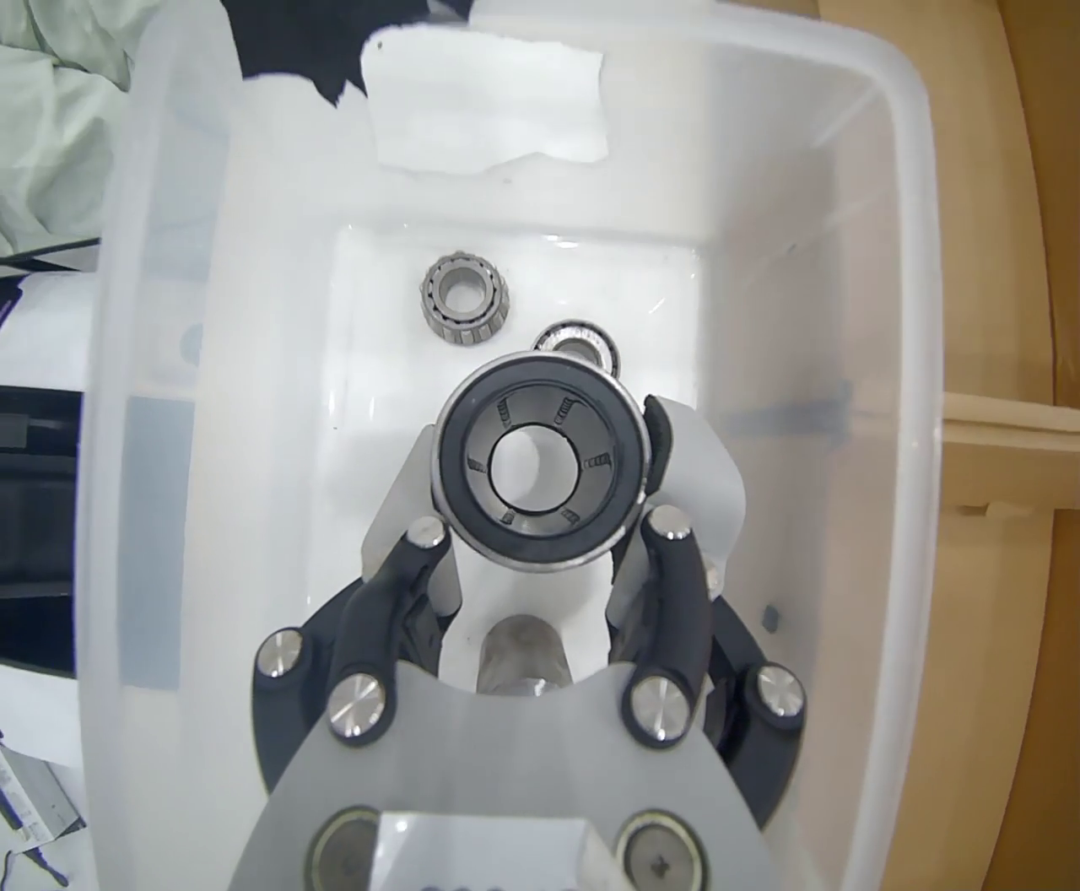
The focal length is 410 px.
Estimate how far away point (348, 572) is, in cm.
17.5
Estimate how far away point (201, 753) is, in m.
0.169
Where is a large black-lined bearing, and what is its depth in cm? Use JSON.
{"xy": [542, 444], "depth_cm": 18.0}
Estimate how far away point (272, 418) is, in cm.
17.6
